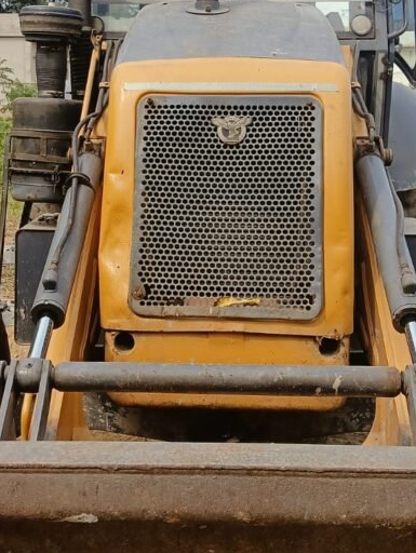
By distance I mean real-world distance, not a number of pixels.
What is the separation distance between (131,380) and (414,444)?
766mm

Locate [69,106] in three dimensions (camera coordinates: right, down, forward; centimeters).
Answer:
(-55, -68, 369)

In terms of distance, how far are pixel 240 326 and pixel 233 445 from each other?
3.15 ft

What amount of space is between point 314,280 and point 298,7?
1309mm

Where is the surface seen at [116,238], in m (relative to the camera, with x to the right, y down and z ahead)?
(-0.30, -0.13, 3.01)

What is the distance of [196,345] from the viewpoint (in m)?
2.98

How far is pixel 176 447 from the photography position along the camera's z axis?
77.8 inches

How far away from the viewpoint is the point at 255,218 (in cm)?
296

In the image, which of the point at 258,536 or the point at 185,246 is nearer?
the point at 258,536

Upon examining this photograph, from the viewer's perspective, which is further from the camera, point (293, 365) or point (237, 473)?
point (293, 365)

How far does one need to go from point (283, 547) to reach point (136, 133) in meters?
1.42

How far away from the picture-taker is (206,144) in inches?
117

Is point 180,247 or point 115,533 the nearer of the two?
point 115,533

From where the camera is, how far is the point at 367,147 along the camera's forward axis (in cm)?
327

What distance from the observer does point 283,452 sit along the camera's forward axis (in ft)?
6.41

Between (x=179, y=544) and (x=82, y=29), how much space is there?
246 centimetres

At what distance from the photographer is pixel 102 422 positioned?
3367 millimetres

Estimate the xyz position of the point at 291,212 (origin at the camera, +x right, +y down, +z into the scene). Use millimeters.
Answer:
(264, -205, 2950)

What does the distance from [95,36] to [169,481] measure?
2.55 meters

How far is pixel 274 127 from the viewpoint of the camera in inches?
117

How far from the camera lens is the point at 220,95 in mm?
2990
